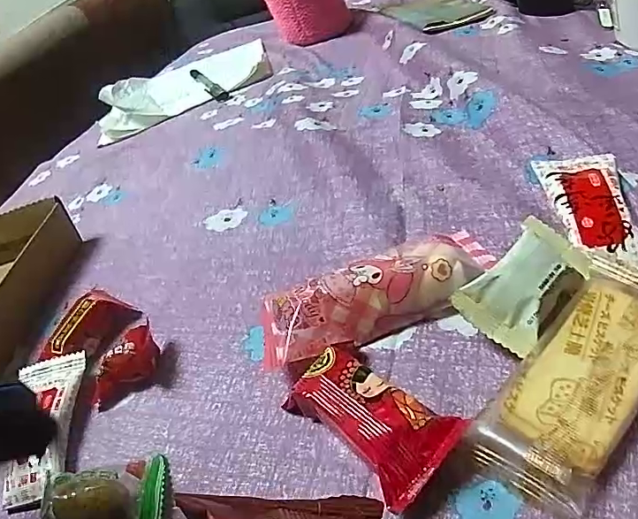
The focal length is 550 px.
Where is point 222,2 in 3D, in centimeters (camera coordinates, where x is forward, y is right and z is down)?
(153.5, -27.4, -81.7)

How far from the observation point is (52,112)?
1.419 meters

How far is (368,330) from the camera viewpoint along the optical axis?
0.635ft

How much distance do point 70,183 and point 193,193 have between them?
183 millimetres

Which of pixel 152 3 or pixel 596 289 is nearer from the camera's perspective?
pixel 596 289

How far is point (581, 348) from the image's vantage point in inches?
5.99

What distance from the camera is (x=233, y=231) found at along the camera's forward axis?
292 millimetres

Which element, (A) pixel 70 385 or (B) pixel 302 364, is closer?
(B) pixel 302 364

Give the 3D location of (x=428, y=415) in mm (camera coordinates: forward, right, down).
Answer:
(148, 32, 44)

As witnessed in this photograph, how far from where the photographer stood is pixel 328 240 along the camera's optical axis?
0.256 meters

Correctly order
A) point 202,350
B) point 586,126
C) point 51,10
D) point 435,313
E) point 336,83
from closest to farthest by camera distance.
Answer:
point 435,313 → point 202,350 → point 586,126 → point 336,83 → point 51,10

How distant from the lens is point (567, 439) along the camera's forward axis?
0.131 metres

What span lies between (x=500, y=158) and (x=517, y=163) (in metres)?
0.011

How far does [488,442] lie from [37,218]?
328mm

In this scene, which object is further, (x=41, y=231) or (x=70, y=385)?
(x=41, y=231)

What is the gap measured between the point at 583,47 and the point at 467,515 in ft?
1.227

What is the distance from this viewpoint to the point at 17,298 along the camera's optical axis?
11.05 inches

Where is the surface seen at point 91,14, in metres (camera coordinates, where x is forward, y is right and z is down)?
(1.520, -0.688, -0.837)

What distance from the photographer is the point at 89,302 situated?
0.250 meters

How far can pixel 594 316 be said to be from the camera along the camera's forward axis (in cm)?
15.9

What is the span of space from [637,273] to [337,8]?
0.472 metres

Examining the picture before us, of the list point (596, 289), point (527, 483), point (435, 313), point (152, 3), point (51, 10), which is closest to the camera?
point (527, 483)

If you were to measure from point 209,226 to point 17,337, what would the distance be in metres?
0.128
